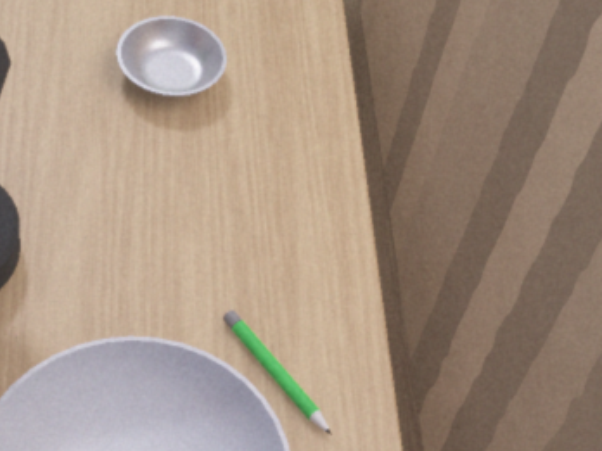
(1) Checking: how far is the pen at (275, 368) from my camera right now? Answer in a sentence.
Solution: The pen at (275, 368) sits about 0.91 m away.
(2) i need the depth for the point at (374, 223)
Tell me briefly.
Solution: Roughly 2.09 m.
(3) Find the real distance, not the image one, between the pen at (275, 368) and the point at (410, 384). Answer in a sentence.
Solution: The distance is about 1.03 m.
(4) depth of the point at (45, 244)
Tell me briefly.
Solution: 0.96 m.
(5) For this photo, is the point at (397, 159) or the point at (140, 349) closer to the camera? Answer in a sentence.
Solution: The point at (140, 349) is closer to the camera.
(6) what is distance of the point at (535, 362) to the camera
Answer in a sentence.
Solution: I'd estimate 1.41 m.
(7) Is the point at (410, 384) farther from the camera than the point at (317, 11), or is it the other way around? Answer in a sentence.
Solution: It would be the point at (410, 384).
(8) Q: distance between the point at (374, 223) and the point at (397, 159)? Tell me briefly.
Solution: Close to 0.11 m.
